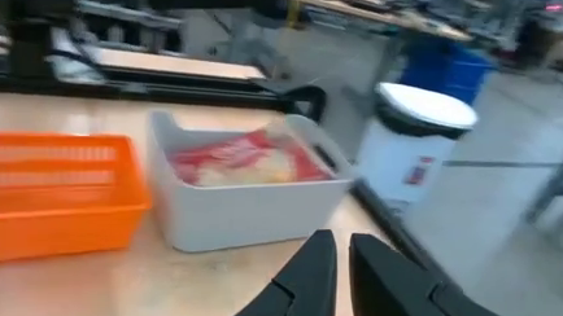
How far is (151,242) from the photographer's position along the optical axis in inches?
14.95

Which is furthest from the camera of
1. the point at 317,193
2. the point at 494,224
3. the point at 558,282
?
the point at 494,224

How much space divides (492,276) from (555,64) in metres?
4.014

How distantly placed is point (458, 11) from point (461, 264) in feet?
13.598

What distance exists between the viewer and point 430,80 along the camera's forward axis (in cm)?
290.9

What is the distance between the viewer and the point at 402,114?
164.0 centimetres

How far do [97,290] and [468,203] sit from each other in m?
2.420

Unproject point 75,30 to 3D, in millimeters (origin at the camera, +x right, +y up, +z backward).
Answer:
(-288, 179, -604)

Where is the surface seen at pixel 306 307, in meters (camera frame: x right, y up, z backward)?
(0.004, -0.023, -0.064)

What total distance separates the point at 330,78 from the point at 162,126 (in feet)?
10.410

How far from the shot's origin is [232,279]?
14.56 inches

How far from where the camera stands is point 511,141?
138.27 inches

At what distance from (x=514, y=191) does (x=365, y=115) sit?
1125 mm

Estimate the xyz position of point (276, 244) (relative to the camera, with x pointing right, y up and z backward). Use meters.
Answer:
(-0.004, -0.088, -0.425)

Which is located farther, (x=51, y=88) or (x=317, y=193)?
(x=51, y=88)

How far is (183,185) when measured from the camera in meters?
0.338

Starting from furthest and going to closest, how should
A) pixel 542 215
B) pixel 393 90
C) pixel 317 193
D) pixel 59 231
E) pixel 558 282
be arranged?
pixel 542 215
pixel 558 282
pixel 393 90
pixel 317 193
pixel 59 231

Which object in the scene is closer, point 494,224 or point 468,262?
point 468,262

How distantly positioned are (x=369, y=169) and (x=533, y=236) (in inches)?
47.29

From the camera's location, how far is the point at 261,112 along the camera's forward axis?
67.3cm

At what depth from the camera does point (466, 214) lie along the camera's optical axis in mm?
2283

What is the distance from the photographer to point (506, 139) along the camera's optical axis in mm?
3533
